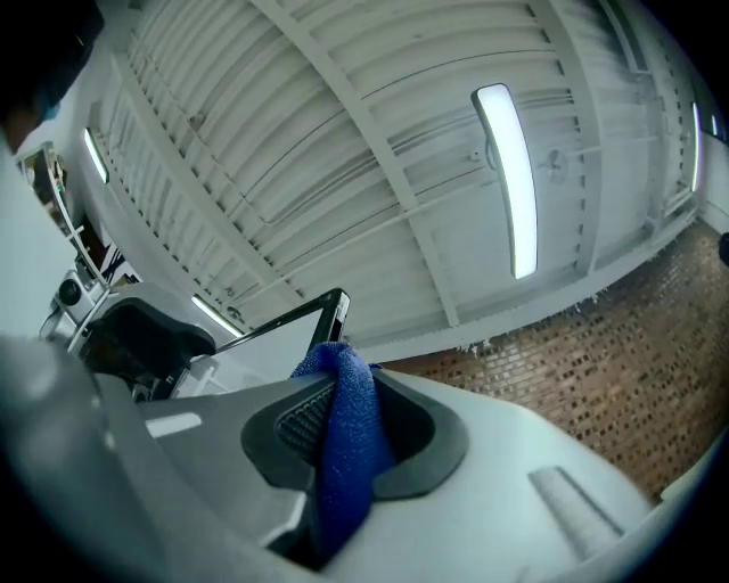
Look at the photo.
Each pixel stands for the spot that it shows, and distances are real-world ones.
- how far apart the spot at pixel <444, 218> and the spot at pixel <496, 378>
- About 129.2 centimetres
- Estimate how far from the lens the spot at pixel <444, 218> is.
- About 111.7 centimetres
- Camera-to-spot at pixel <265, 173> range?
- About 102.7 centimetres
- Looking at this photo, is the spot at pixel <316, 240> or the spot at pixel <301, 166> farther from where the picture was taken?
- The spot at pixel <316, 240>
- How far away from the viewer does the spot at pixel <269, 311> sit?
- About 210.8 centimetres
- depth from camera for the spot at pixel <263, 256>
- About 152.6 centimetres
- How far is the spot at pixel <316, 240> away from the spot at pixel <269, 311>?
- About 130.5 centimetres
